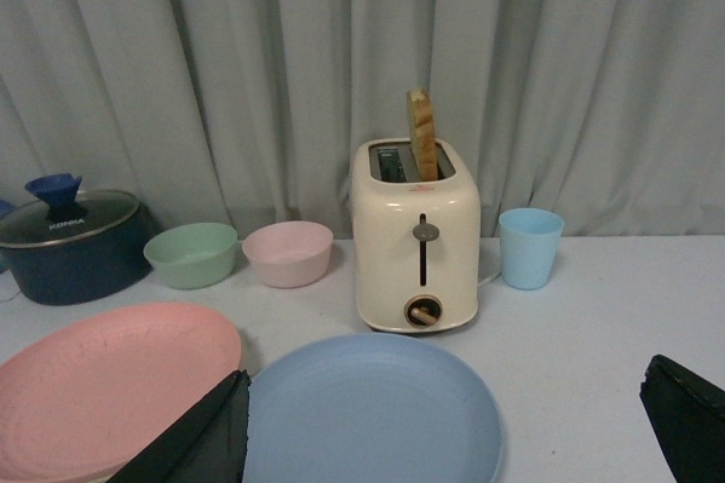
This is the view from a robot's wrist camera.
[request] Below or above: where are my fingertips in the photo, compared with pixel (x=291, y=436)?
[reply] above
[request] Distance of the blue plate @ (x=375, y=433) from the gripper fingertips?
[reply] about 32.7 cm
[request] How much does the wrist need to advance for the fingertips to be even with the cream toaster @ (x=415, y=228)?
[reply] about 32.4 cm
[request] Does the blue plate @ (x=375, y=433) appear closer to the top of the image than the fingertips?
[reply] no
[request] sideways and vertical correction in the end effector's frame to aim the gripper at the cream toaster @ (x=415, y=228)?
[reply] 1.6 cm to the right / 12.2 cm down
